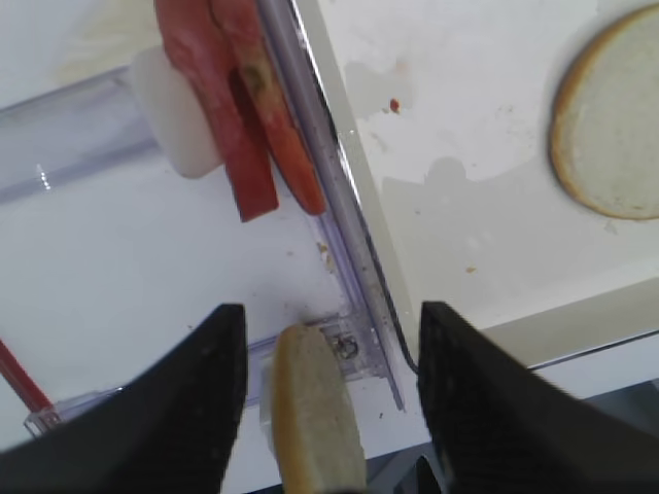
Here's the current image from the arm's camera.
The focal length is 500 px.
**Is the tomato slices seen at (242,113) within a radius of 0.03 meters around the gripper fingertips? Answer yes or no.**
no

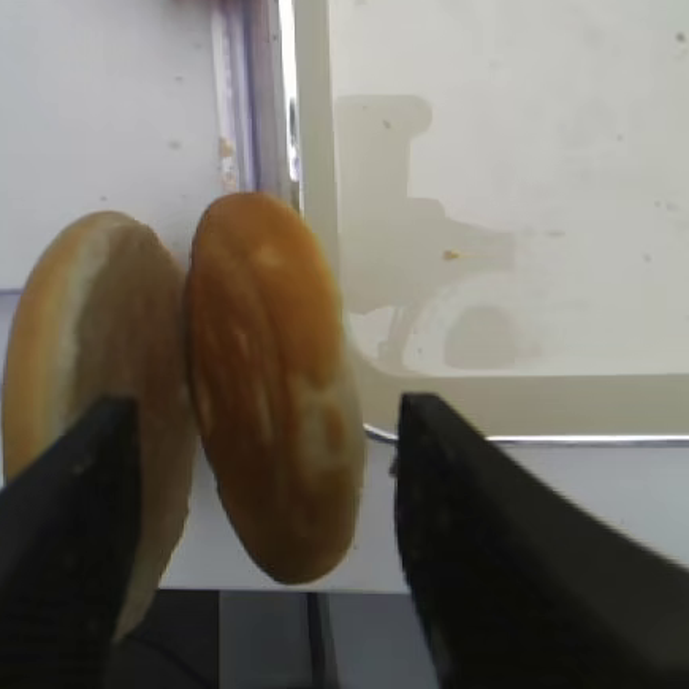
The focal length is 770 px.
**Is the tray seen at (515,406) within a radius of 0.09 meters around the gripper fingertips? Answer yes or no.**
no

